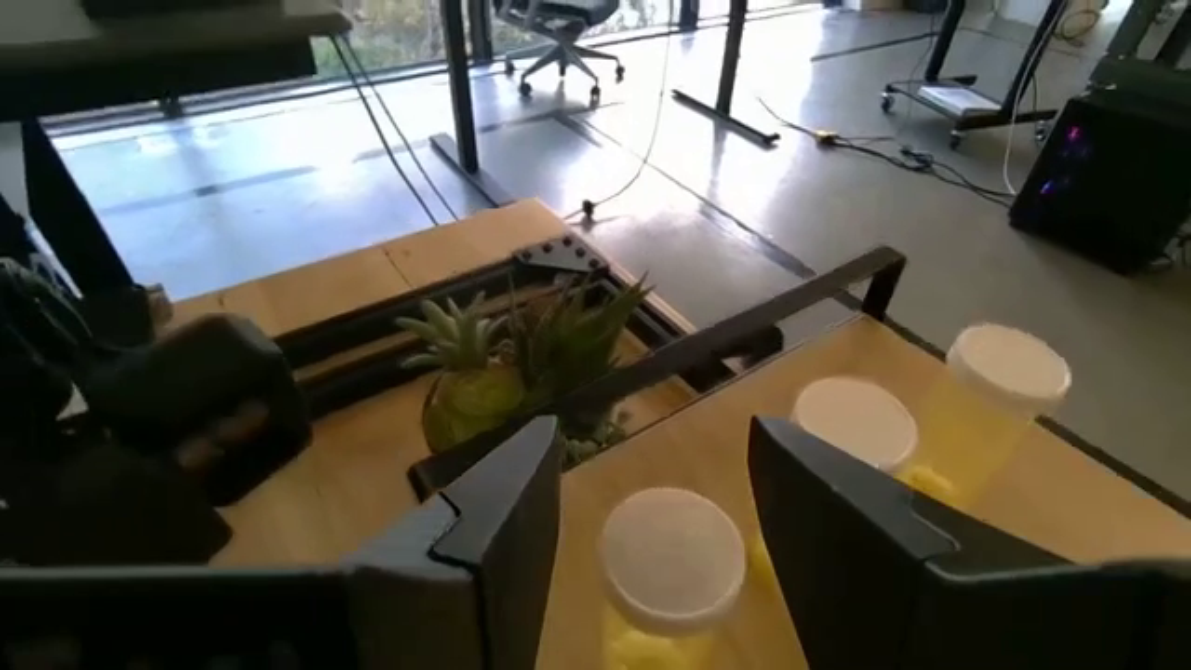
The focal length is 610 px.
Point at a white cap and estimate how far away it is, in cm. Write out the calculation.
Location: (672, 548)
Edges: (673, 488), (673, 635)
Apparent span = 635 - 488 = 147 px
Actual span ≈ 2.6 cm
Depth = focal length · actual span / apparent span = 610 · 2.6 / 147 = 10.8 cm
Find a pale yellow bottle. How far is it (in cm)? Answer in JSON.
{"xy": [1002, 384], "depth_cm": 14.4}
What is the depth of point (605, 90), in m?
3.320
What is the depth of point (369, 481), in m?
0.358
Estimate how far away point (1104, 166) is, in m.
2.039
